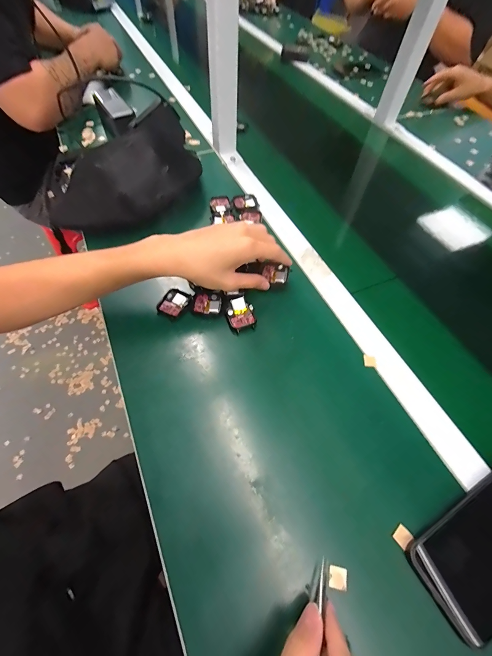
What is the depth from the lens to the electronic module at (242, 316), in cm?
38.7
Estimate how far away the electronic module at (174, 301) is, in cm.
39.7
